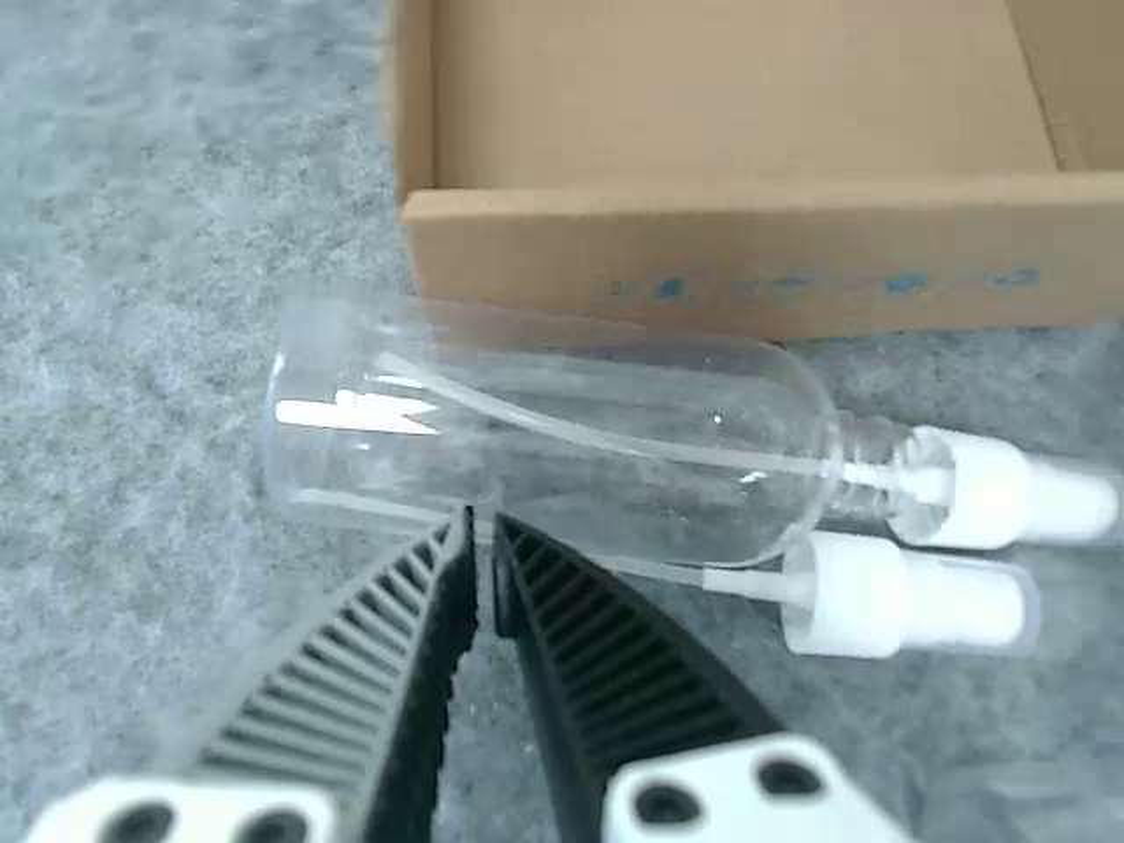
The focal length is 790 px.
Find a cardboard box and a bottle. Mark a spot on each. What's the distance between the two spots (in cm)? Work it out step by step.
Cardboard box: pixel (766, 167), depth: about 19.1 cm
Bottle: pixel (641, 443), depth: about 14.5 cm
Difference in the image plane: about 7.4 cm
Depth difference = 19.1 - 14.5 = 4.6 cm
Distance = sqrt(difference in the image plane^2 + depth difference^2) = sqrt(7.4^2 + 4.6^2) = 8.7 cm
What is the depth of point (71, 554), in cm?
15.6
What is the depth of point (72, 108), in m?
0.19
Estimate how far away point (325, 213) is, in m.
0.18
